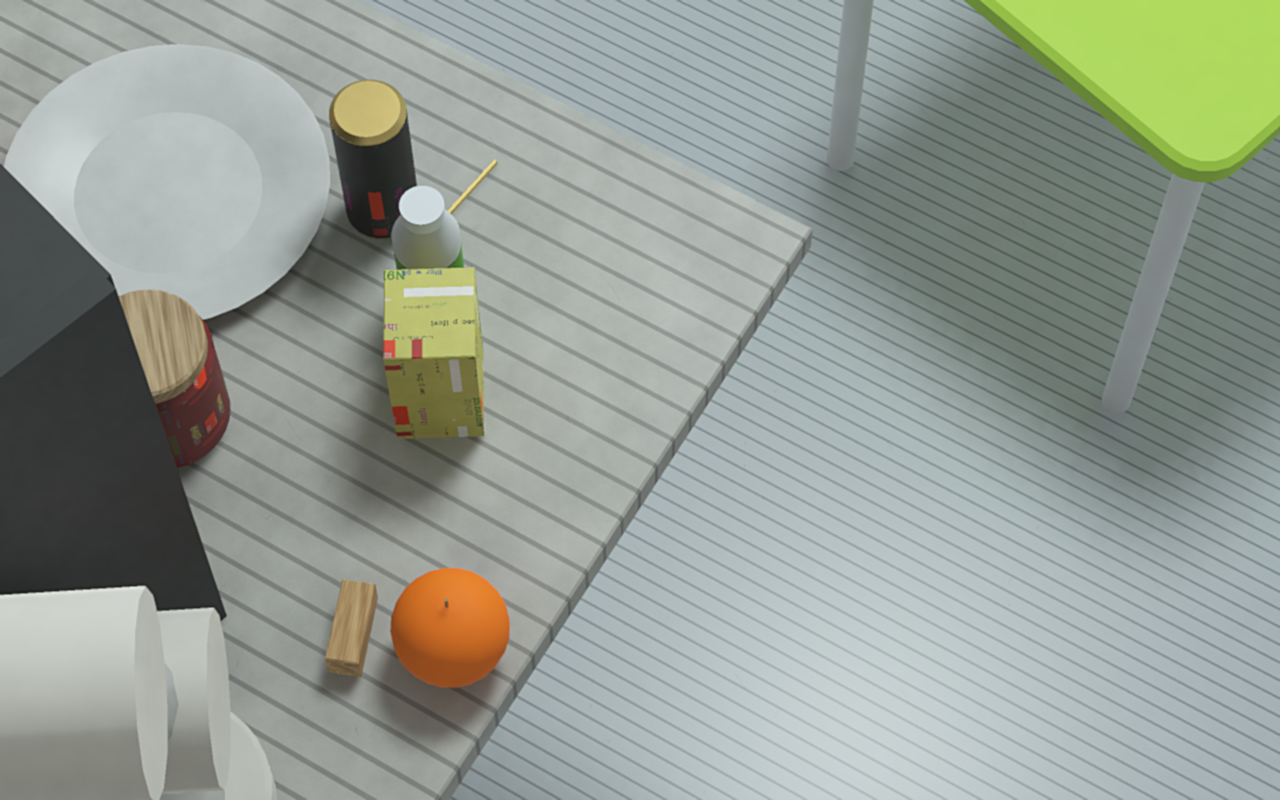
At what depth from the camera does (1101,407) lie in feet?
9.059

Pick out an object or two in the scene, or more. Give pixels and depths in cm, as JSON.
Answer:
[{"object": "can", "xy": [372, 154], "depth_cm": 192.8}]

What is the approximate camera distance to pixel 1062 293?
2.819m

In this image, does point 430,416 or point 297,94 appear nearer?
point 430,416

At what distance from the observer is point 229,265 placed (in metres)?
2.014

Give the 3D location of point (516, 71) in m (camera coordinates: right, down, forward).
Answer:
(-0.128, -0.341, 2.940)

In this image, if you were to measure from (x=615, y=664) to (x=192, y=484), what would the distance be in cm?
77.4

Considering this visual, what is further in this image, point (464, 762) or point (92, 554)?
point (464, 762)

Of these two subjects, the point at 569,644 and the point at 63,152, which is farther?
the point at 569,644

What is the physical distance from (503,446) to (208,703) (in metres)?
0.398

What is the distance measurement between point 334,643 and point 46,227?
444 mm

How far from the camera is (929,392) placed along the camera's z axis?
2769 millimetres

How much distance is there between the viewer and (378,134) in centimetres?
191.6

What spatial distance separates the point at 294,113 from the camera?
81.25 inches

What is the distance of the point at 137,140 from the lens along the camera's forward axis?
81.39 inches

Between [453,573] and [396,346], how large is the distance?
0.504ft

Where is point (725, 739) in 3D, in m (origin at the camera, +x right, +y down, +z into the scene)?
(0.079, 0.312, 2.606)

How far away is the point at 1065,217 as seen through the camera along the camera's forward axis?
285.9 centimetres
